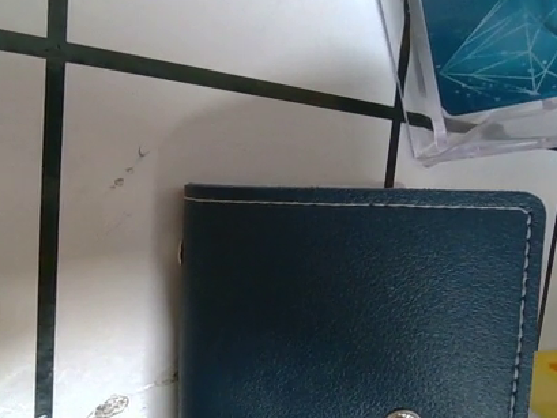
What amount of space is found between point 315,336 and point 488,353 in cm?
3.5

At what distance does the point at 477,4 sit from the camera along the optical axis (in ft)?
0.489

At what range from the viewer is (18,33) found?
104mm

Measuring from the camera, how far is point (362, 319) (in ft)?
0.371

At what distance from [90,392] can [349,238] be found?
0.225ft

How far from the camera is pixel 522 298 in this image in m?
0.112

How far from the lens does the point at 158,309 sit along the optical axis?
4.99 inches

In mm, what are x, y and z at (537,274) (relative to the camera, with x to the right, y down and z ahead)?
(52, 13, 112)

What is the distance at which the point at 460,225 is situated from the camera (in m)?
0.112

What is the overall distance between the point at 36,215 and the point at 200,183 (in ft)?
0.129

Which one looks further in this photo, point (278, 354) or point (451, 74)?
point (451, 74)

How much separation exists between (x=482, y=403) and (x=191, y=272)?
0.221ft

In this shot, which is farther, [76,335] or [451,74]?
[451,74]

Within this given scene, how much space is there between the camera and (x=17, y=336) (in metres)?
0.108

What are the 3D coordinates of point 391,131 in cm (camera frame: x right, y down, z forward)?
(3.3, -2.3, 16.7)

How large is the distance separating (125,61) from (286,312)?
0.210ft

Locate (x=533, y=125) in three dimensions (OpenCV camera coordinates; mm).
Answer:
(70, -22, 157)

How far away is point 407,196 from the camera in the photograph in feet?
0.369

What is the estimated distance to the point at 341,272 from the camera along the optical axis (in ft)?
0.370
